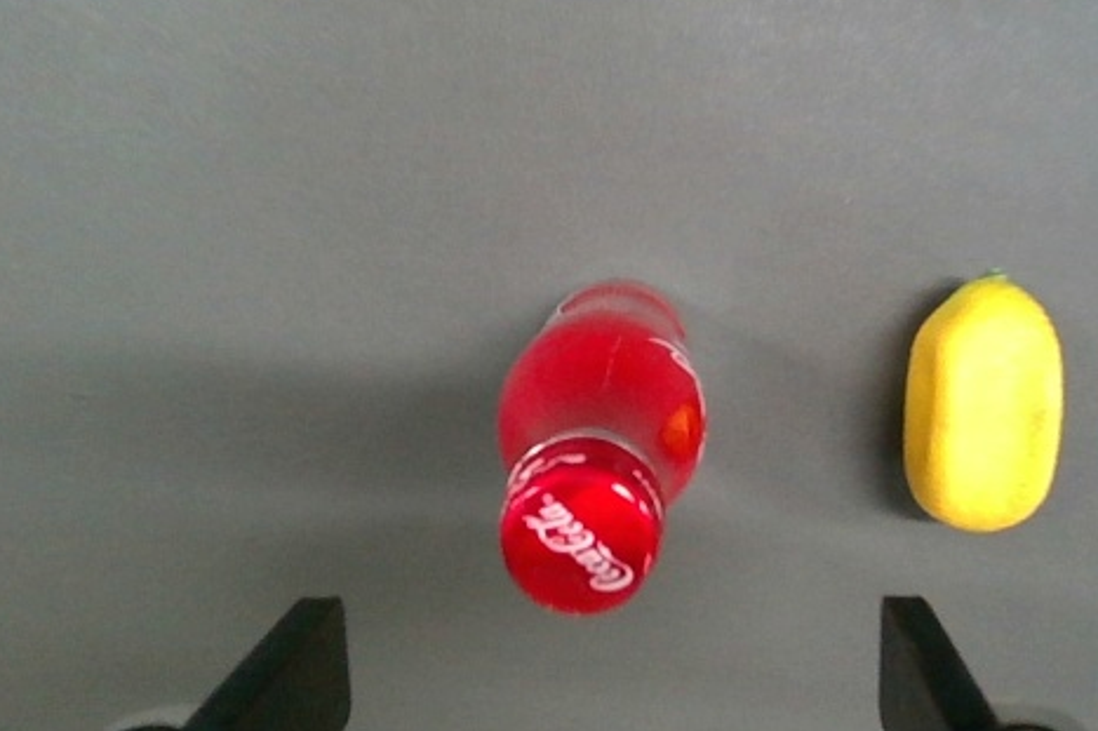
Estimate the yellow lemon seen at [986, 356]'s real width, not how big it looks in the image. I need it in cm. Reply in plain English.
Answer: 5.0 centimeters
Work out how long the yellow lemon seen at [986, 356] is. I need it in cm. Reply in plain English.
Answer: close to 8.5 centimeters
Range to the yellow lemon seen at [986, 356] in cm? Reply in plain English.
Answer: Around 29.6 centimeters.
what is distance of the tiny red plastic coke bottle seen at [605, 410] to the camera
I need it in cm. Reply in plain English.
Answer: Roughly 17.8 centimeters.
